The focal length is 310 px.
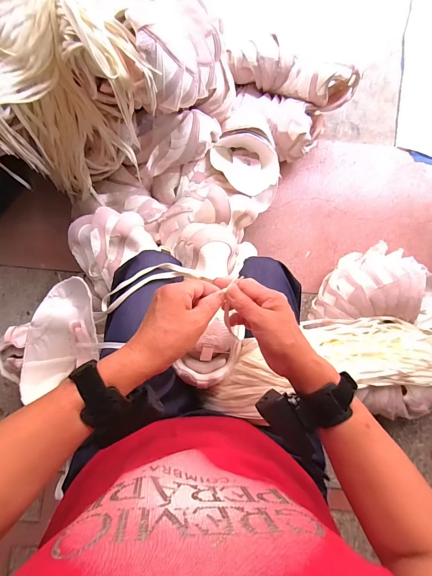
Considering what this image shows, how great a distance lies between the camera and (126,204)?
772 mm

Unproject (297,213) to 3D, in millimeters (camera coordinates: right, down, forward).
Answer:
(250, -230, 953)

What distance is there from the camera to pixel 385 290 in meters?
0.763

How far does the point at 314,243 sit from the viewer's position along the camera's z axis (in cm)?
95.0

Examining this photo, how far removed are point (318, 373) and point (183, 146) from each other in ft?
2.061

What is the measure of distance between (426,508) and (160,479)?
0.735 feet

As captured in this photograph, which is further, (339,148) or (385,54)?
(385,54)

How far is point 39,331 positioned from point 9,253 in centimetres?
48.8

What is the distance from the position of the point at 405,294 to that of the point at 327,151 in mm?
515

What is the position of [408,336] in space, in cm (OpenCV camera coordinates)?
(48.2, 12.2, 77.9)

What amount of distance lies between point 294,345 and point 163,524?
187 mm

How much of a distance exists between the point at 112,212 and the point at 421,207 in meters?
0.938

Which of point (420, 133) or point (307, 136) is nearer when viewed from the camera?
point (307, 136)

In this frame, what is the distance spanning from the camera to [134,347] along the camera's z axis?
285mm

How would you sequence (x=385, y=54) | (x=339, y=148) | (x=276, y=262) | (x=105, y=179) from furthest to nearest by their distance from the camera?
(x=385, y=54) > (x=339, y=148) > (x=105, y=179) > (x=276, y=262)

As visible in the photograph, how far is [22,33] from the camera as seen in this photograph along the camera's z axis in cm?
50.0

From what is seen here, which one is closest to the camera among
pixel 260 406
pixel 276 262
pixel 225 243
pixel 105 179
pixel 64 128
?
pixel 260 406

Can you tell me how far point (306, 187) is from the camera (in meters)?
0.966

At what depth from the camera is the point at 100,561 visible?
0.501 feet

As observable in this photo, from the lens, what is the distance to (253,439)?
36.3 cm

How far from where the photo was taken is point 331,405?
29.8 cm

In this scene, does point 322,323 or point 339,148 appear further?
point 339,148

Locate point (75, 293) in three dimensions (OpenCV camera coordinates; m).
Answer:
(-0.245, 0.009, 0.542)
